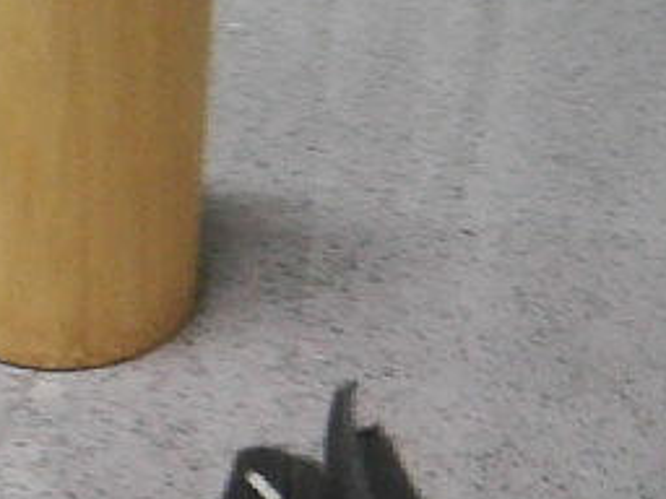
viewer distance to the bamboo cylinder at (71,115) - 13 inches
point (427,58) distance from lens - 23 inches
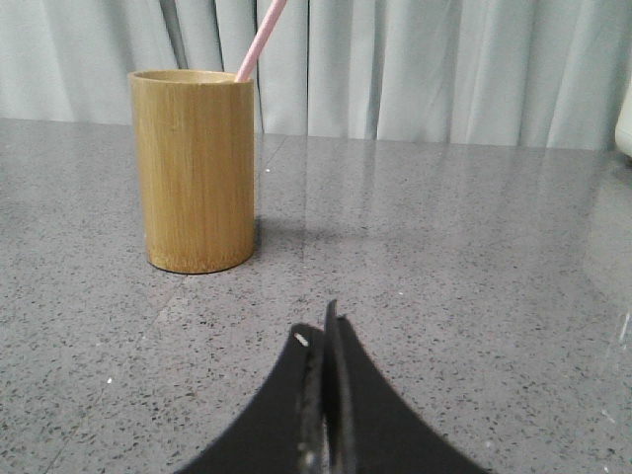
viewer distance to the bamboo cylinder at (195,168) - 12 inches
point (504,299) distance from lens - 13 inches
